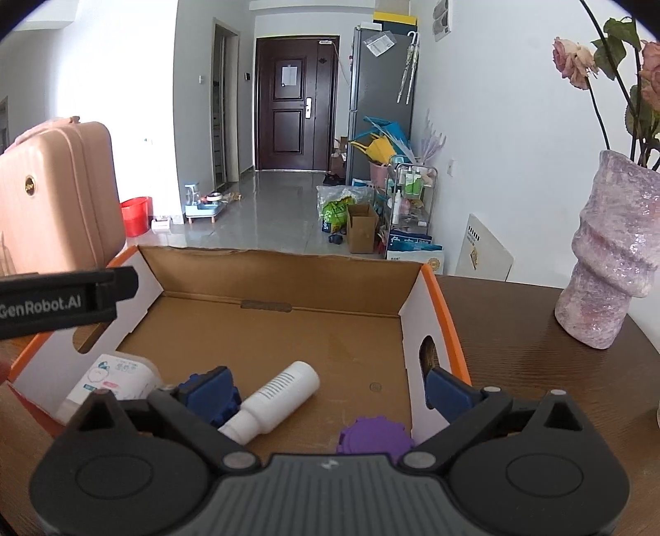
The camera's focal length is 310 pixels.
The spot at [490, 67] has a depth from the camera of 0.86 m.
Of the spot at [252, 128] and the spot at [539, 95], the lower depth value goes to the spot at [539, 95].
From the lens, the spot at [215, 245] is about 2.18 m away.
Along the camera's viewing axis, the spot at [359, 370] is 0.27 m out.
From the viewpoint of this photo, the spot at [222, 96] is 2.89 m away.
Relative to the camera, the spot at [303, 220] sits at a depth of 2.63 m.
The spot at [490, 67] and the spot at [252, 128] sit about 3.76 m from each other.
